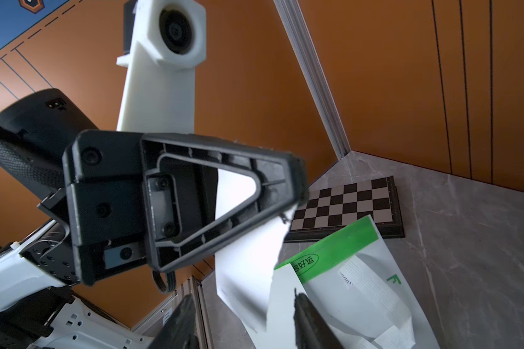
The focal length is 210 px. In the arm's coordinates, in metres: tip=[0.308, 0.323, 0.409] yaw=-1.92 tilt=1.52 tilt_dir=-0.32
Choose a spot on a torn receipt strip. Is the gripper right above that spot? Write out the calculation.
Torn receipt strip: pixel (243, 271)
Spot straight below the gripper: (247, 305)
Error right in the image ≈ 0.004 m
Error up in the image ≈ 0.009 m
Image right, in the arm's axes = (cos(yaw), sin(yaw)) = (cos(-1.92), sin(-1.92)) = (-0.342, -0.940)
Image up, in the arm's axes = (-sin(yaw), cos(yaw)) = (0.940, -0.342)
Move = error right · image right + error up · image up = 0.004 · (-0.342, -0.940) + 0.009 · (0.940, -0.342) = (0.007, -0.007) m
Target = tip + move = (0.308, 0.323) + (0.007, -0.007) = (0.315, 0.316) m
Distance to move = √(0.007² + (-0.007)²) = 0.010 m
Lined up (within 0.02 m)? 0.010 < 0.02, so yes
